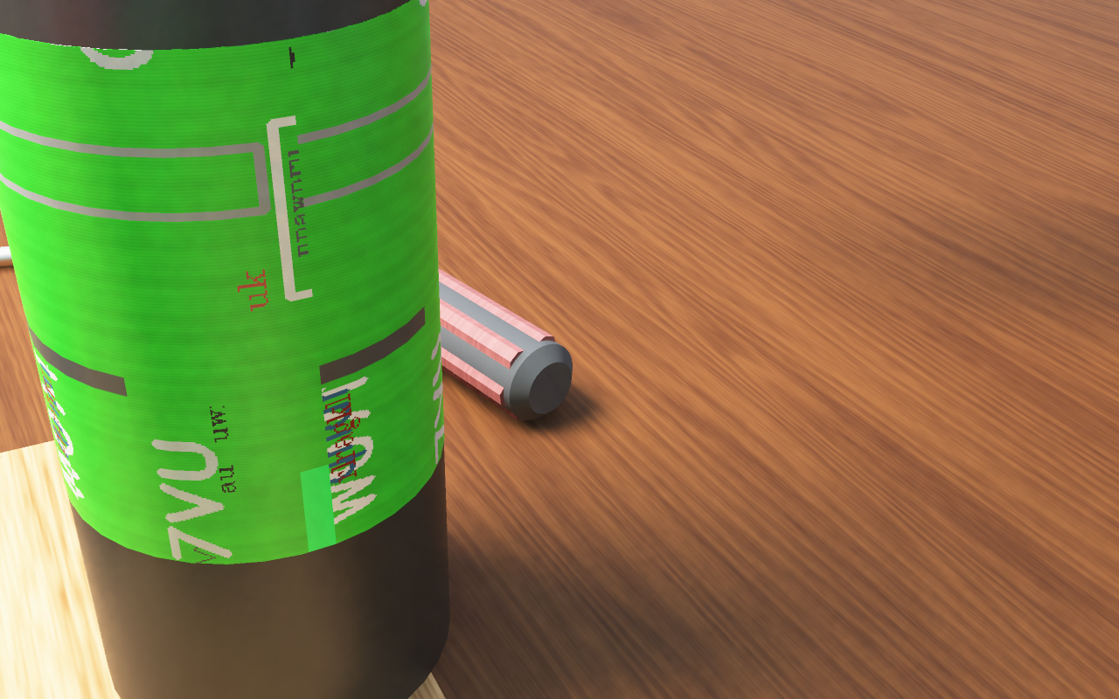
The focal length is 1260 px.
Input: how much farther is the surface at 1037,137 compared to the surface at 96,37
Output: 11.6 inches
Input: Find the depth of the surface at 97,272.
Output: 6.2 inches
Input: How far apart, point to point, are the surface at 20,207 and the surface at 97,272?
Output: 0.5 inches
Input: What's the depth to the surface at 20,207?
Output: 6.2 inches
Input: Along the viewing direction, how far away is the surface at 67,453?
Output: 7.1 inches
